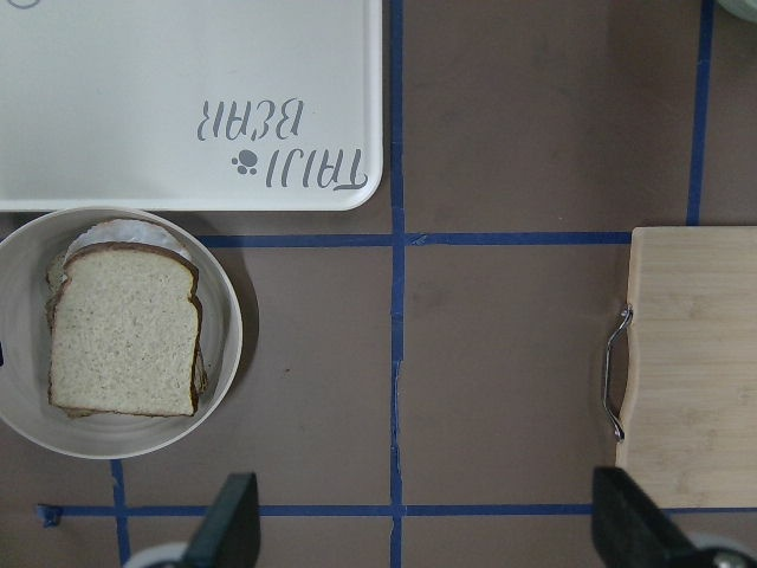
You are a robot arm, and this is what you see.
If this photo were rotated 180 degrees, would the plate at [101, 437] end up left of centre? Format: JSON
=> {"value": "no"}
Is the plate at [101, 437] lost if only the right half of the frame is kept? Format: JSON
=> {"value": "yes"}
